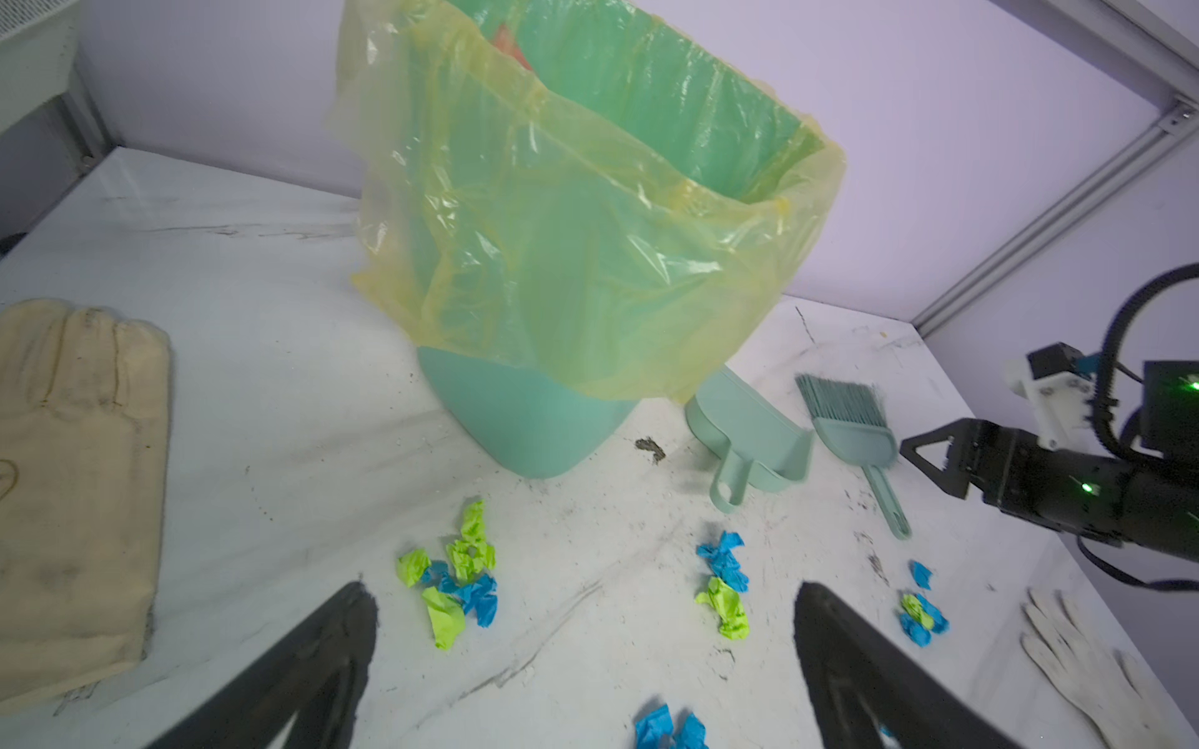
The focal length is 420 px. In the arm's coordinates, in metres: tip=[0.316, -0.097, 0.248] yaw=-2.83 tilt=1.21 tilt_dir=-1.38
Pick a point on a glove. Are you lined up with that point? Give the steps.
Glove: at (102, 438)
Spot straight below the gripper: (466, 712)
Gap right in the picture ≈ -0.255 m
Gap up in the picture ≈ 0.126 m
Picture right, in the arm's axes = (cos(yaw), sin(yaw)) = (cos(-2.83), sin(-2.83)) = (-0.952, -0.307)
Picture up, in the arm's axes = (-sin(yaw), cos(yaw)) = (0.307, -0.952)
Move = gap right × picture right + gap up × picture up = -0.255 × (-0.952, -0.307) + 0.126 × (0.307, -0.952) = (0.281, -0.042) m
New position = tip + move = (0.316, -0.097) + (0.281, -0.042) = (0.597, -0.139) m
Distance to move = √(0.281² + (-0.042)²) = 0.284 m
Lined up (within 0.02 m)? 0.284 ≥ 0.02, so no
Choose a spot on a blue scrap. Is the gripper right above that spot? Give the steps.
Blue scrap: at (726, 568)
Spot straight below the gripper: (466, 712)
Gap right in the picture ≈ 0.190 m
Gap up in the picture ≈ 0.089 m
Picture right, in the arm's axes = (cos(yaw), sin(yaw)) = (cos(-2.83), sin(-2.83)) = (-0.952, -0.307)
Picture up, in the arm's axes = (-sin(yaw), cos(yaw)) = (0.307, -0.952)
Move = gap right × picture right + gap up × picture up = 0.190 × (-0.952, -0.307) + 0.089 × (0.307, -0.952) = (-0.154, -0.143) m
New position = tip + move = (0.316, -0.097) + (-0.154, -0.143) = (0.162, -0.240) m
Distance to move = √((-0.154)² + (-0.143)²) = 0.210 m
Lined up (within 0.02 m)? 0.210 ≥ 0.02, so no
